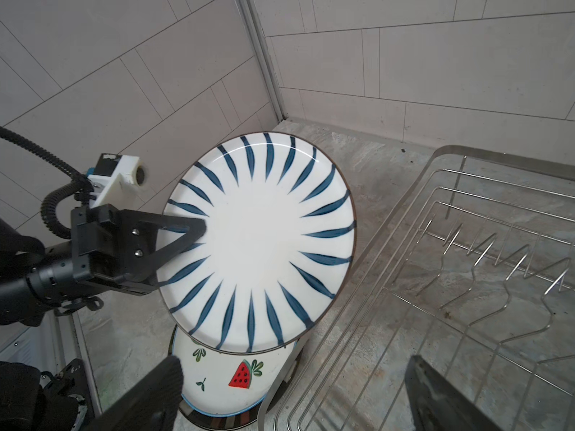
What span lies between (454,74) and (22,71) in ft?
2.44

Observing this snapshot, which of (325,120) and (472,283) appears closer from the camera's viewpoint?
(472,283)

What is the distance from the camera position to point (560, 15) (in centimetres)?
31.8

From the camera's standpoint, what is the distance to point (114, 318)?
0.48 metres

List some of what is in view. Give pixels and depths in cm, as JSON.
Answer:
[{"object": "rack", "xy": [478, 261], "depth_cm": 33.9}, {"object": "plate", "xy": [257, 242], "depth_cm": 23.5}]

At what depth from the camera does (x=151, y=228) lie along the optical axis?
25.3cm

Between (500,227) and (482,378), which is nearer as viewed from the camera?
(482,378)

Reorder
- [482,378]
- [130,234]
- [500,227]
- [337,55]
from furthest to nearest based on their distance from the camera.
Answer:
[337,55] → [500,227] → [482,378] → [130,234]

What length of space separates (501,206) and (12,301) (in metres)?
0.61

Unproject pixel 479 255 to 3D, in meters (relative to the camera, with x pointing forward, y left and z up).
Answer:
(0.346, -0.276, -0.056)

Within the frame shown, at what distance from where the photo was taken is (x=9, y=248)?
0.674ft

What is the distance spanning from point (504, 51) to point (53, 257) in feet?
2.00

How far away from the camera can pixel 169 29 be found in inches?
21.93

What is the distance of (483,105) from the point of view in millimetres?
426

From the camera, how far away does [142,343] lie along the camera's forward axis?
422 millimetres

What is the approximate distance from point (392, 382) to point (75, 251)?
356mm

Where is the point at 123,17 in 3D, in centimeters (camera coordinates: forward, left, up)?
(50.1, 32.3, 36.3)

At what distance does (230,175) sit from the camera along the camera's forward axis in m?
0.27
